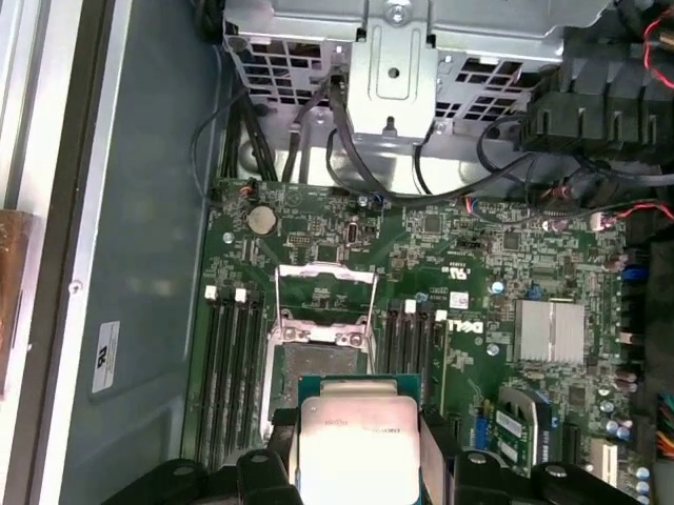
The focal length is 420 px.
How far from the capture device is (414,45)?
0.756 feet

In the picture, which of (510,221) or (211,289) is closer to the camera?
(211,289)

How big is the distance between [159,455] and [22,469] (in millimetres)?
130

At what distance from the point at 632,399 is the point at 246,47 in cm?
34.5

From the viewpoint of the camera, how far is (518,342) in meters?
0.289

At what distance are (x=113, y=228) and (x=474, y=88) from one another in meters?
0.230

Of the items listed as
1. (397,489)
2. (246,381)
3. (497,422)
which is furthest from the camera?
(246,381)

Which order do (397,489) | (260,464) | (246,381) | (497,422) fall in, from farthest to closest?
1. (246,381)
2. (497,422)
3. (397,489)
4. (260,464)

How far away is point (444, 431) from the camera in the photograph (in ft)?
0.427

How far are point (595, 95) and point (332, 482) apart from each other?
0.244m

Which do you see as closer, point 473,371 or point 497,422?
point 497,422

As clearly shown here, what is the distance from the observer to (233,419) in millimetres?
287

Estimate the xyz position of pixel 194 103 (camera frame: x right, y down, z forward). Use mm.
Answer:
(-89, -97, 263)

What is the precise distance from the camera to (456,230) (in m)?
0.303

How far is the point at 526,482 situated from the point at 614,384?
0.786 feet

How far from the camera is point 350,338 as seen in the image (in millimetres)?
288

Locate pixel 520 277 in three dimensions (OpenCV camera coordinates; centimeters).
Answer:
(13.4, 1.5, 30.0)

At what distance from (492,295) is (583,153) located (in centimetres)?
10.9

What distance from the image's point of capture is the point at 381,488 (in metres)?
0.146

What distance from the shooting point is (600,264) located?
301 mm

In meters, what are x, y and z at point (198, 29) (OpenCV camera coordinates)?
(-0.083, -0.139, 0.254)

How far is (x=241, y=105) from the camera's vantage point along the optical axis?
315 mm

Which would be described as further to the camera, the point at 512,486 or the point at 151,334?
the point at 151,334
